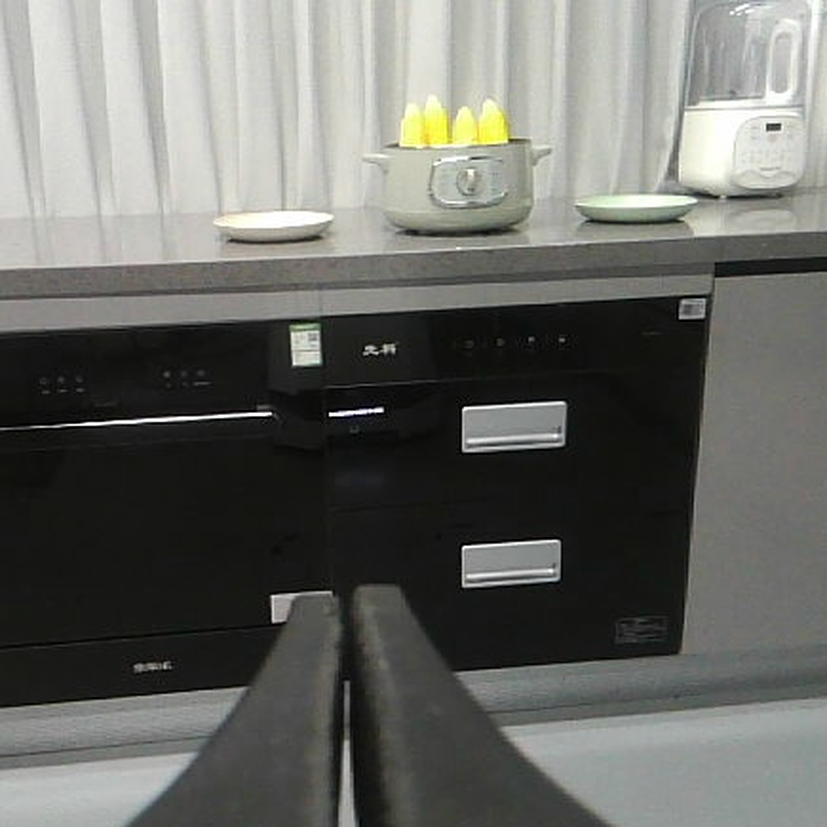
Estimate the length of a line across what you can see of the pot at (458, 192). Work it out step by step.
Real span ≈ 12.7 cm
Edge pixels: (457, 147), (460, 233)
Span in the image = √((460 − 457)² + (233 − 147)²) = 86 px
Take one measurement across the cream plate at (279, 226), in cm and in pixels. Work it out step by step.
Real span ≈ 17.7 cm
Edge pixels: (215, 226), (327, 226)
Span in the image = 327 − 215 = 112 px
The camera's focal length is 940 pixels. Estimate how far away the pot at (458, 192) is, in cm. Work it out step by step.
Distance from the camera = focal length × real span ÷ span in the image = 940 × 12.7 ÷ 86 = 138.8 cm
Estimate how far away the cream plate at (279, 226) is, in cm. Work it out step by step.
Distance from the camera = focal length × real span ÷ span in the image = 940 × 17.7 ÷ 112 = 148.6 cm
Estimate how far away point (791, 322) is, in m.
1.445
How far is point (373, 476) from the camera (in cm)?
147.4
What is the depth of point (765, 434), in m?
1.507
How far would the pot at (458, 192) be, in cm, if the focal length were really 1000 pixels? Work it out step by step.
Distance from the camera = focal length × real span ÷ span in the image = 1000 × 12.7 ÷ 86 = 147.7 cm
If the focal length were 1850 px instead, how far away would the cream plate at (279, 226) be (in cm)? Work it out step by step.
Distance from the camera = focal length × real span ÷ span in the image = 1850 × 17.7 ÷ 112 = 292.4 cm
